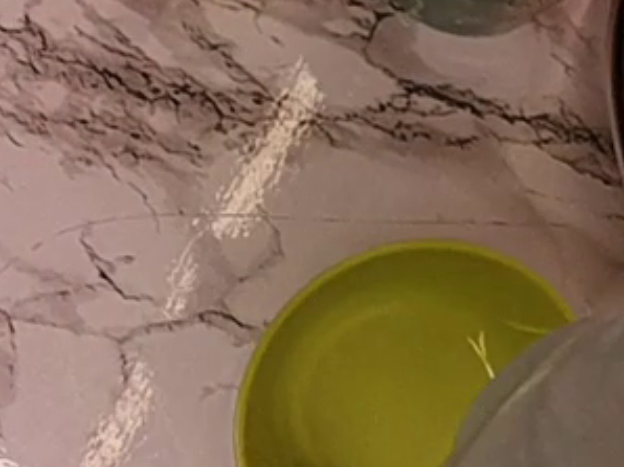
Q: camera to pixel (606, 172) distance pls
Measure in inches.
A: Depth: 10.5 in.
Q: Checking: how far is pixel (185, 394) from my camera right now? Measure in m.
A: Depth: 0.244 m.
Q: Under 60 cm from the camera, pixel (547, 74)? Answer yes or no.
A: Yes.
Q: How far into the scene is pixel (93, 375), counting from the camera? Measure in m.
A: It's roughly 0.240 m from the lens.
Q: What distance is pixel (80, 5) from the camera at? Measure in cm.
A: Around 24.5 cm.
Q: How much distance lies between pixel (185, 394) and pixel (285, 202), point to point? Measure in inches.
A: I'd say 3.0 in.
